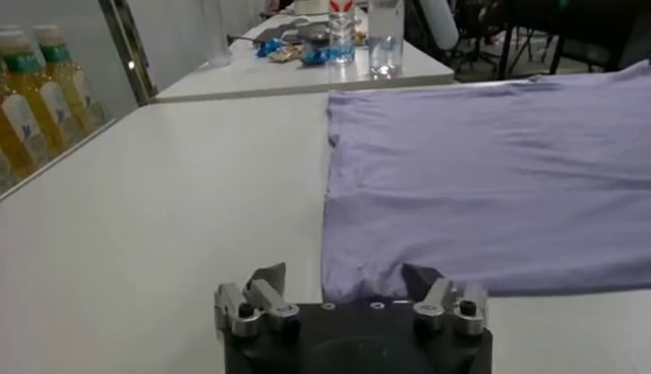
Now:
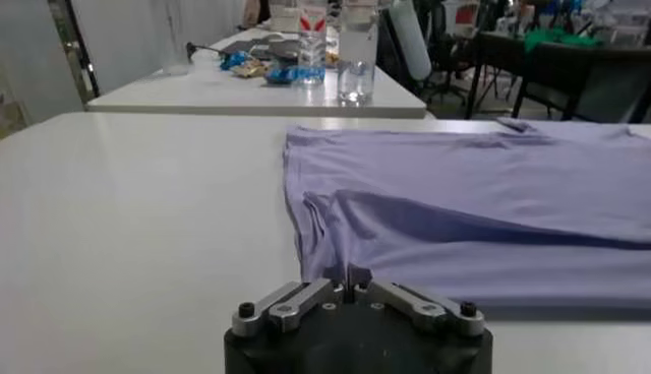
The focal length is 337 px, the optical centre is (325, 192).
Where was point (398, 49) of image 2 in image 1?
[422, 19]
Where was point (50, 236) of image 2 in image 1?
[169, 191]
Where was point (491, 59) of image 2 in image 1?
[523, 19]
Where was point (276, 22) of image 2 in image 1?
[299, 6]
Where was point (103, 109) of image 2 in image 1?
[168, 100]
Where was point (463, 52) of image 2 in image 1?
[492, 15]
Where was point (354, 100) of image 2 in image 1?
[385, 73]
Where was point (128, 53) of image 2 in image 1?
[164, 51]
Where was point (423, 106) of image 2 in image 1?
[450, 72]
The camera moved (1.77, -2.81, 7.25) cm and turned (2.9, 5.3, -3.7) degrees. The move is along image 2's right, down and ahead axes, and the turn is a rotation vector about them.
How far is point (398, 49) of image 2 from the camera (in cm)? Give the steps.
Match in image 1: (422, 19)
Lens distortion: small
Without the rotation = (422, 19) rotated by (-2.9, -5.3, 3.7) degrees = (397, 49)
Shift in x = 397 - 398 = -1 px, too small to triangulate
Depth by eye ~ 210.6 cm
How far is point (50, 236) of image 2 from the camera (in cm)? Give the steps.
Match in image 1: (169, 191)
Lens distortion: small
Without the rotation = (169, 191) rotated by (-2.9, -5.3, 3.7) degrees = (129, 197)
Shift in x = 129 - 50 = 79 px
Pixels from centre = 129 - 325 = -196 px
Depth = (focal length * move right - pixels from centre * move ahead) / shift = (337 * 1.77 - (-196) * 7.25) / 79 = (596.49 - (-1421)) / 79 = 2017.49 / 79 = 25.5 cm
